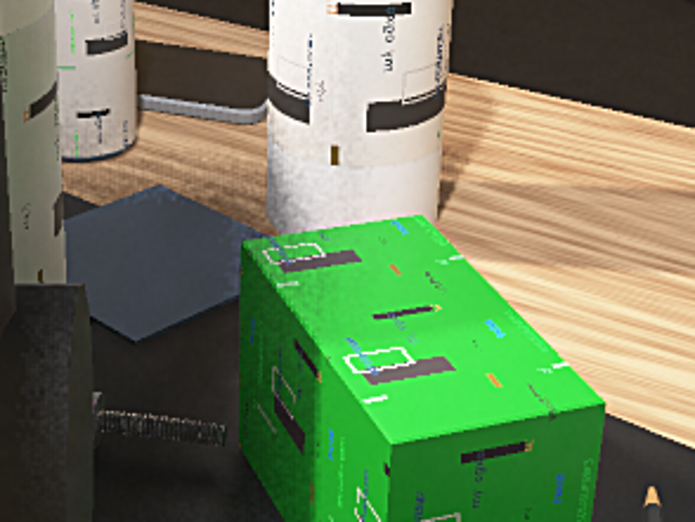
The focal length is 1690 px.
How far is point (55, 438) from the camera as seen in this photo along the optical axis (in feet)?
1.231

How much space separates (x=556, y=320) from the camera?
2.213 ft

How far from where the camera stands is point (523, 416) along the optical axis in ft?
1.519

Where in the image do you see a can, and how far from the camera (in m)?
(93, 5), 0.750 m

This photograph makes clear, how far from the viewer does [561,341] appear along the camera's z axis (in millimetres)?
660

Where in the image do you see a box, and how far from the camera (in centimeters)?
[414,438], 45.2 centimeters

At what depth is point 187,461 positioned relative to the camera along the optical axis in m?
0.577

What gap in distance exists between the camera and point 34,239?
1.759 feet

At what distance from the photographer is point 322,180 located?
2.315 feet
